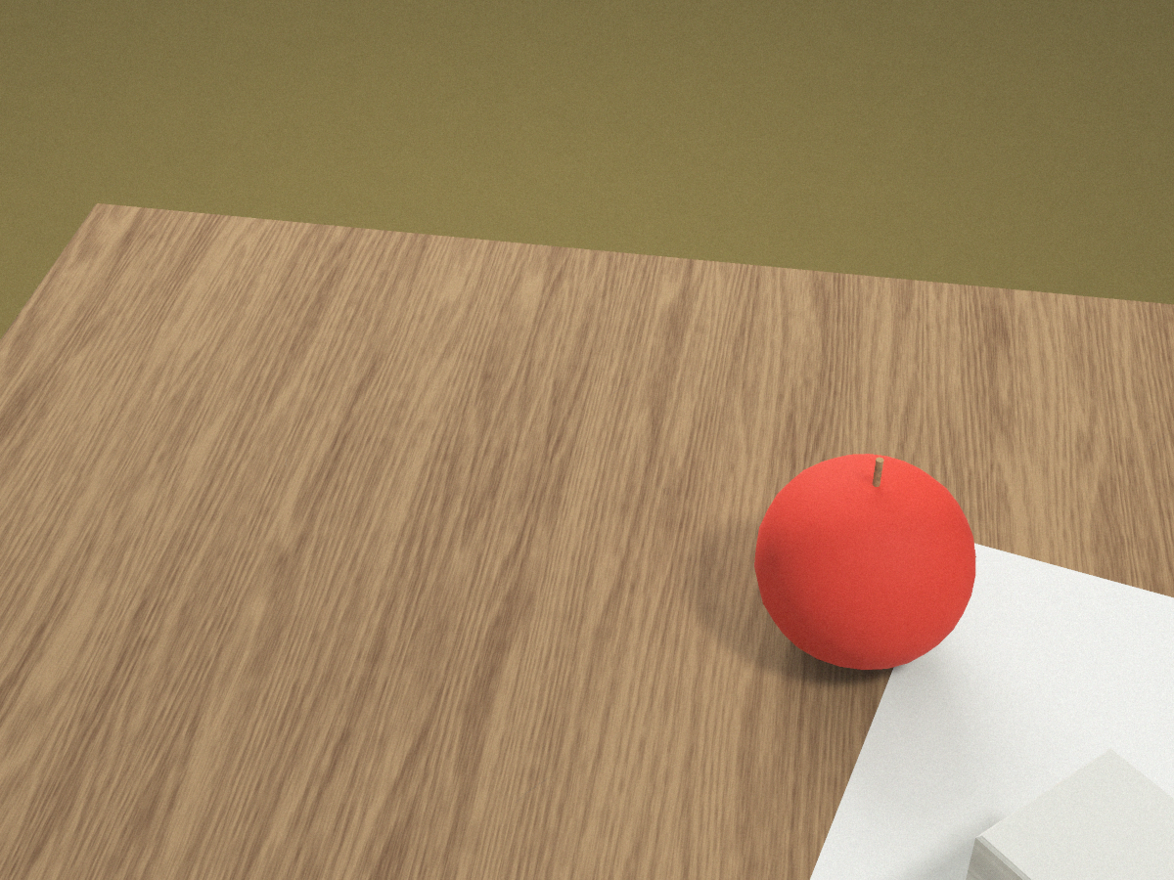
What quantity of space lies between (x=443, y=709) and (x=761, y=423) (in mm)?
191

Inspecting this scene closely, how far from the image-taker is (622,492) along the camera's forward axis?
665mm

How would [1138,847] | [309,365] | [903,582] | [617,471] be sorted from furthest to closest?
[309,365], [617,471], [903,582], [1138,847]

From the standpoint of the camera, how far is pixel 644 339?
2.435 feet

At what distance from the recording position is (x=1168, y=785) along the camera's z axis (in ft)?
1.83

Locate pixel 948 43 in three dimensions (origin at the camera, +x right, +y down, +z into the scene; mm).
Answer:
(487, -534, 2397)

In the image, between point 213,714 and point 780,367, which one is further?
point 780,367

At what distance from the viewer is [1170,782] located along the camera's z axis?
0.56 metres

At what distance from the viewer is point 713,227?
202.5cm

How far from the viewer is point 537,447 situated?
2.249ft

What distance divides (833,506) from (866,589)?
0.03 meters

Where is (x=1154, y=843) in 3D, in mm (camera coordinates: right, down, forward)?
(151, 107, 473)

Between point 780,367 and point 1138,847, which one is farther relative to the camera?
point 780,367

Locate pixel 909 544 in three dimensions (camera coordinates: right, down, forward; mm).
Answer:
(100, 32, 555)

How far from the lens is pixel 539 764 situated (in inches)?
22.11

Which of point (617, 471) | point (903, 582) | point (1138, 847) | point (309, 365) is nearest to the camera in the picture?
point (1138, 847)

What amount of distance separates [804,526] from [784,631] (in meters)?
0.04

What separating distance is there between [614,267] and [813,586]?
0.26m

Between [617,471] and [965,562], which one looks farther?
[617,471]

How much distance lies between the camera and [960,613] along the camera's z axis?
0.57m

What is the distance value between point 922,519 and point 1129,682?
3.90 inches

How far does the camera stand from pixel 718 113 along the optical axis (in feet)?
7.33
